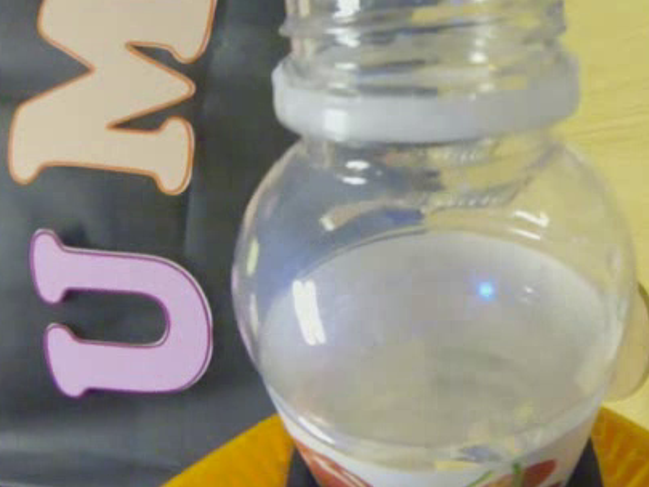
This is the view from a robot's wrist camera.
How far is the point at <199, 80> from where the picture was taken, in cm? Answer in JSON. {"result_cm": 69.7}
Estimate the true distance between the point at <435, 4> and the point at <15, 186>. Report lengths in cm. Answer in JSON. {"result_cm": 81.8}
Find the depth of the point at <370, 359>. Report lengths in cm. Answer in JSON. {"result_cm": 7.7}
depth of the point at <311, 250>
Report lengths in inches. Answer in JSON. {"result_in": 3.0}
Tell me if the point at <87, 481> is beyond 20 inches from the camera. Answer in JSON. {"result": true}
